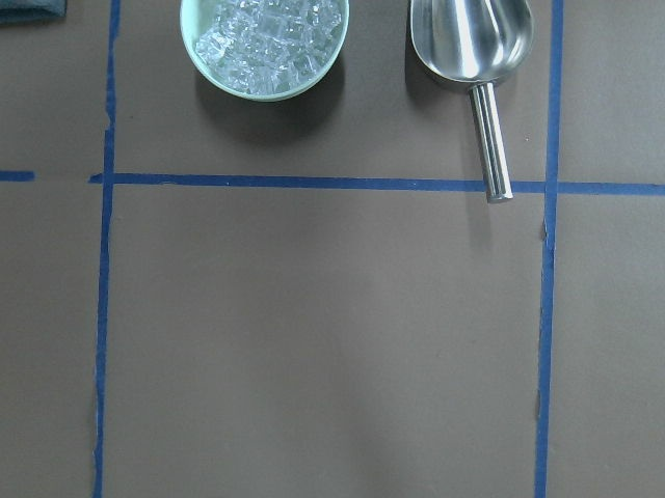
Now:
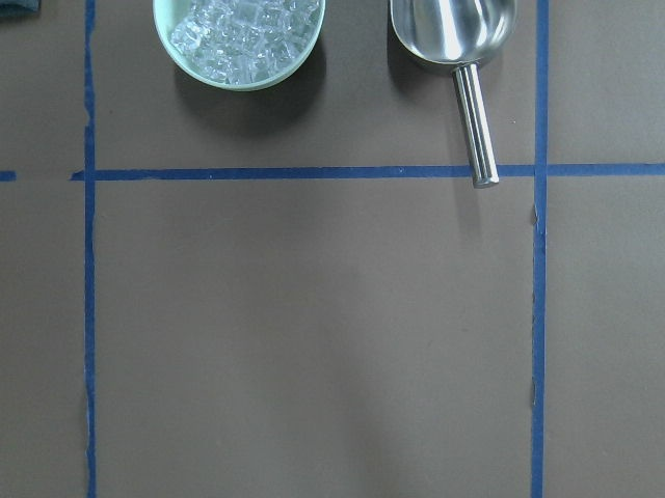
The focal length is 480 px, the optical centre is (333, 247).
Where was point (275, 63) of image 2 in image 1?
[297, 76]
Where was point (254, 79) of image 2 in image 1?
[275, 90]
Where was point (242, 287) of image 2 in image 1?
[255, 293]
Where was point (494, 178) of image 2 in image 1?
[507, 194]
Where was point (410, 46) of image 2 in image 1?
[429, 63]
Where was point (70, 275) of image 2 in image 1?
[84, 276]
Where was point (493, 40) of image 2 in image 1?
[509, 61]
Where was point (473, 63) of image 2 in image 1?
[489, 82]
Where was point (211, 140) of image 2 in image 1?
[229, 148]
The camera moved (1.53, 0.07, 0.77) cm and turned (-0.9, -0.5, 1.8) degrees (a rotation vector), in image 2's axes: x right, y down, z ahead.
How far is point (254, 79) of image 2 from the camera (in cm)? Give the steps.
Same point in image 1: (275, 90)
Lens distortion: small
Corrected for the turn = (275, 90) rotated by (0.9, 0.5, -1.8) degrees = (274, 84)
Disparity in x = 274 - 254 = 20 px
Pixels from centre = 274 - 333 = -59 px
Depth = (focal length · move right - pixels from centre · move ahead) / disparity = (480 · 1.53 - (-59) · 0.77) / 20 = (734.4 - (-45.43)) / 20 = 779.83 / 20 = 39.0 cm
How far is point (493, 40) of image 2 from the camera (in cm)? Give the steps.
Same point in image 1: (509, 61)
Lens distortion: small
Corrected for the turn = (509, 61) rotated by (0.9, 0.5, -1.8) degrees = (509, 46)
Disparity in x = 509 - 493 = 16 px
Pixels from centre = 509 - 333 = 176 px
Depth = (focal length · move right - pixels from centre · move ahead) / disparity = (480 · 1.53 - 176 · 0.77) / 16 = (734.4 - 135.52) / 16 = 598.88 / 16 = 37.4 cm
